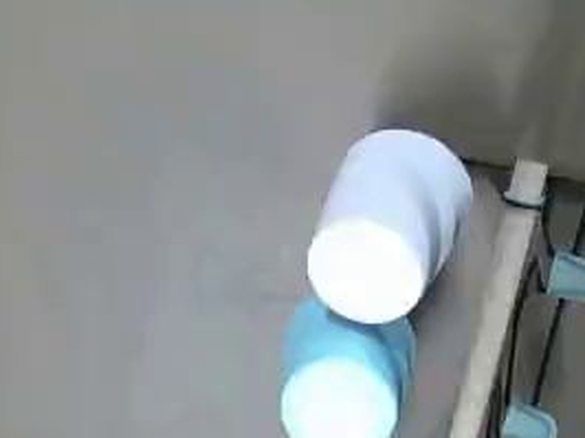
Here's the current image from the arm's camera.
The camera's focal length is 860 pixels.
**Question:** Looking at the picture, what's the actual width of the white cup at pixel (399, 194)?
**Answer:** ~0.065 meters

